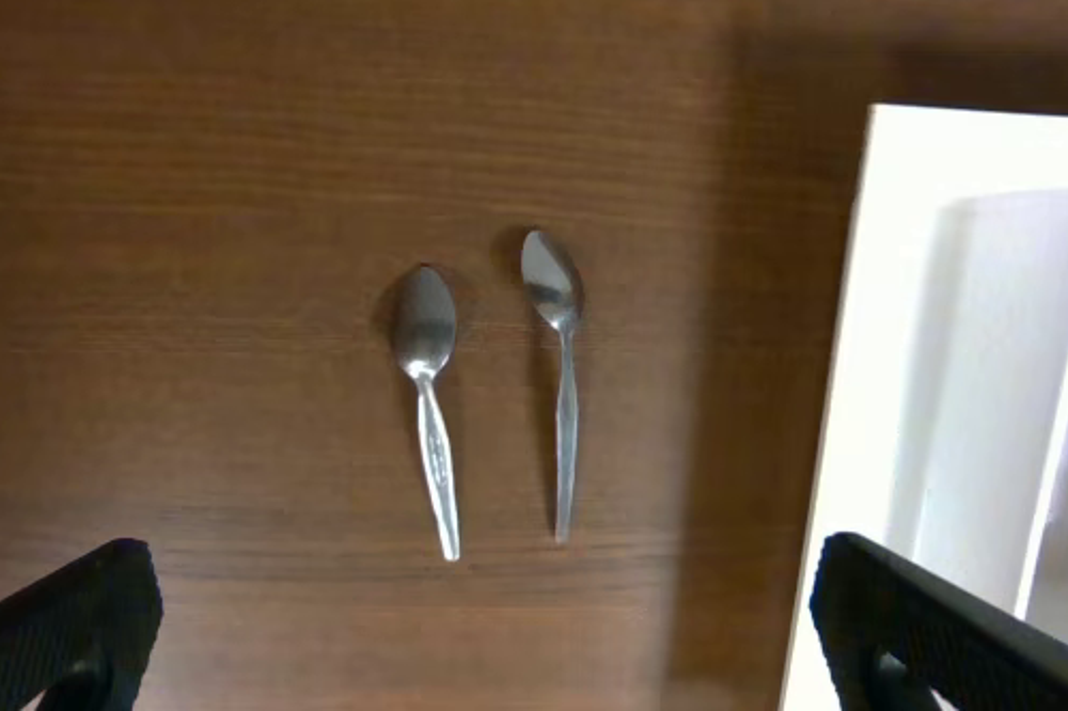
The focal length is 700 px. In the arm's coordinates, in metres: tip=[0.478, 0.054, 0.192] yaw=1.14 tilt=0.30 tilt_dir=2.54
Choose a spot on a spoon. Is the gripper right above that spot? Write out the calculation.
Spoon: at (426, 323)
Where the gripper would land: (463, 331)
Error right in the picture ≈ -0.016 m
Error up in the picture ≈ 0.004 m
Picture right, in the arm's axes = (cos(yaw), sin(yaw)) = (cos(1.14), sin(1.14)) = (0.418, 0.909)
Picture up, in the arm's axes = (-sin(yaw), cos(yaw)) = (-0.909, 0.418)
Move = error right · picture right + error up · picture up = -0.016 · (0.418, 0.909) + 0.004 · (-0.909, 0.418) = (-0.010, -0.013) m
Target = tip + move = (0.478, 0.054) + (-0.010, -0.013) = (0.468, 0.041) m
Length of the move = √((-0.010)² + (-0.013)²) = 0.016 m
Lined up (within 0.02 m)? 0.016 < 0.02, so yes
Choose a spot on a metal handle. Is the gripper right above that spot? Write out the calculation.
Metal handle: at (434, 440)
Where the gripper would land: (463, 331)
Error right in the picture ≈ -0.012 m
Error up in the picture ≈ -0.048 m
Picture right, in the arm's axes = (cos(yaw), sin(yaw)) = (cos(1.14), sin(1.14)) = (0.418, 0.909)
Picture up, in the arm's axes = (-sin(yaw), cos(yaw)) = (-0.909, 0.418)
Move = error right · picture right + error up · picture up = -0.012 · (0.418, 0.909) + (-0.048) · (-0.909, 0.418) = (0.039, -0.031) m
Target = tip + move = (0.478, 0.054) + (0.039, -0.031) = (0.517, 0.023) m
Length of the move = √(0.039² + (-0.031)²) = 0.050 m
Lined up (within 0.02 m)? 0.050 ≥ 0.02, so no
